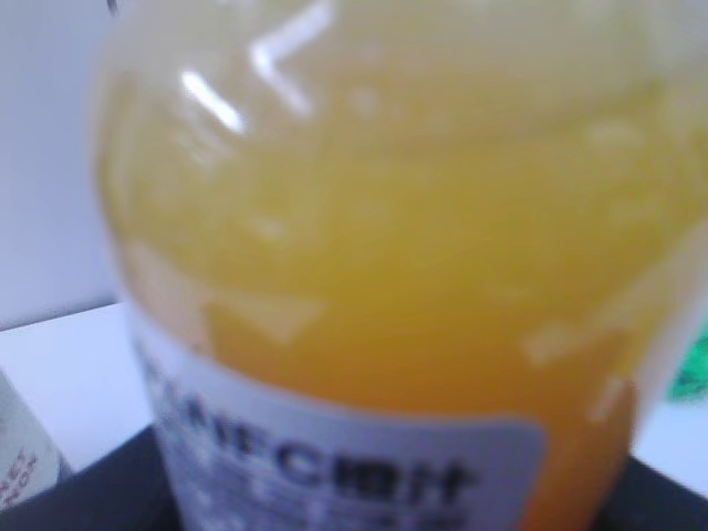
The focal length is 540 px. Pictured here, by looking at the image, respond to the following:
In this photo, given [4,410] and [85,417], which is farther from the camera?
[85,417]

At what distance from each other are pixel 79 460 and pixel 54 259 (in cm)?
12.3

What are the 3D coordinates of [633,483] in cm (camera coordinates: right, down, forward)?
(3.6, 3.1, 7.2)

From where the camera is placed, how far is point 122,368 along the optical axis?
0.268 m

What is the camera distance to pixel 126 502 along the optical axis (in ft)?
0.216

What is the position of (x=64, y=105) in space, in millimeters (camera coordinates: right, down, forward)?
(-139, -68, 260)

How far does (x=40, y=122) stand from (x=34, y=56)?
0.102 feet

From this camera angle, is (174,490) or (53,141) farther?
(53,141)

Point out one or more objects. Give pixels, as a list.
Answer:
- NFC orange juice (376,277)

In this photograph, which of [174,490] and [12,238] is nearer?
[174,490]

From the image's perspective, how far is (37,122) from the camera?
25.9 cm

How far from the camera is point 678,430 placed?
23.4cm

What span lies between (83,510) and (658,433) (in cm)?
24.0

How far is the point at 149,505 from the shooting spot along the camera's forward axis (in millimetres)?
65

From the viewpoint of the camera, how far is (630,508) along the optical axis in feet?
0.215

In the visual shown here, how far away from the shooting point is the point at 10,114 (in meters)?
0.253

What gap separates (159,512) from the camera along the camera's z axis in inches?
2.51

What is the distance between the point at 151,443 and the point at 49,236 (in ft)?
0.839
